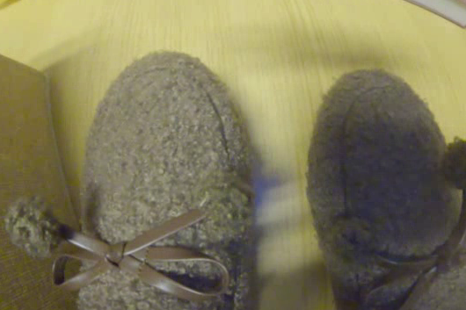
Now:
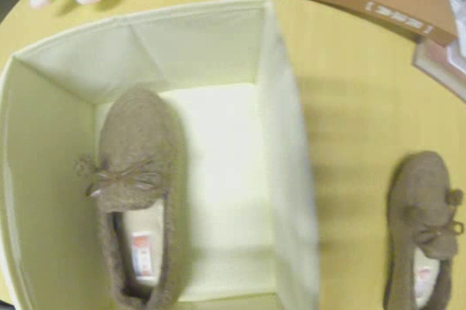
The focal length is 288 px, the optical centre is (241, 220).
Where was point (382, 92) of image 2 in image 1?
[260, 15]
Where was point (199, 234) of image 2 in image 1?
out of view
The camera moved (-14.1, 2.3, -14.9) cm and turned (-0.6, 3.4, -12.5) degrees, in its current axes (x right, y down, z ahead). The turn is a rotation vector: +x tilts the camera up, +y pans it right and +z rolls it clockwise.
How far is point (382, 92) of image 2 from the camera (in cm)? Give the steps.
Match in image 1: (260, 15)
Lens distortion: too large to triangulate
Estimated depth ≈ 30.8 cm
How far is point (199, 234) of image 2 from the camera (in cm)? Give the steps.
Match in image 1: out of view, so can't triangulate
Estimated depth ≈ 30.9 cm
